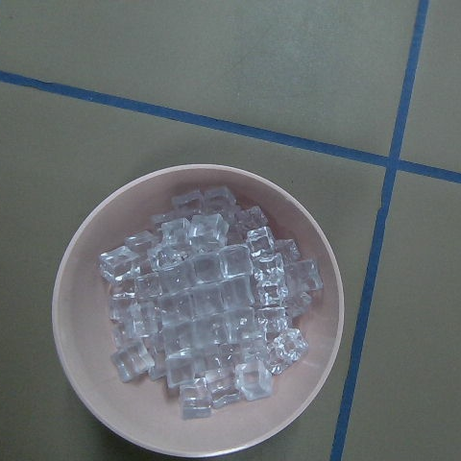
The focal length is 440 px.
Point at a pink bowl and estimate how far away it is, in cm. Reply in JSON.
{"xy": [139, 410], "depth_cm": 33.3}
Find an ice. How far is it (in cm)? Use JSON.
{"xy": [254, 379], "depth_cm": 35.2}
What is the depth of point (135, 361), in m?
0.352
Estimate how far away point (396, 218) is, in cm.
41.8
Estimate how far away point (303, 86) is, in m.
0.424
